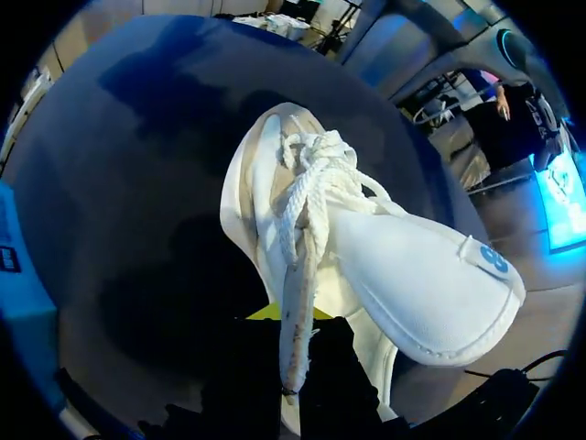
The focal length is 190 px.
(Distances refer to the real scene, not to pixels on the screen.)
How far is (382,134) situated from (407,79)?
48.3 cm

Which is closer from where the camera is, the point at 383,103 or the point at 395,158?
the point at 395,158

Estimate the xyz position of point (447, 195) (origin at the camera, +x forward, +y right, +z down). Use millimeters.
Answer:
(328, 351, -66)

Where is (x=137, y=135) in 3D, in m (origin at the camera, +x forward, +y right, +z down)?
(0.166, -0.192, -0.112)

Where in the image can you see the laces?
[311,183]

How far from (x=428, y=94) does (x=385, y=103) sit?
2.362 metres

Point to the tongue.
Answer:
(430, 293)

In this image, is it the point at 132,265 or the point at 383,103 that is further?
the point at 383,103

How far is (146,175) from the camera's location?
0.541 ft

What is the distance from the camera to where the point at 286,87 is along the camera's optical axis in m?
0.242

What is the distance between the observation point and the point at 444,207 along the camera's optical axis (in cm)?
31.3

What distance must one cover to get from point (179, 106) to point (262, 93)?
116 millimetres

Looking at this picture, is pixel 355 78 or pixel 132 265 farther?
pixel 355 78

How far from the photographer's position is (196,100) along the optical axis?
0.197 meters

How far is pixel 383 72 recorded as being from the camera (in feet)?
1.487

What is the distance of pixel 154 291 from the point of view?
0.149 m

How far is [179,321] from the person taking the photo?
15.0cm

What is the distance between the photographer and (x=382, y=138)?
28.1cm
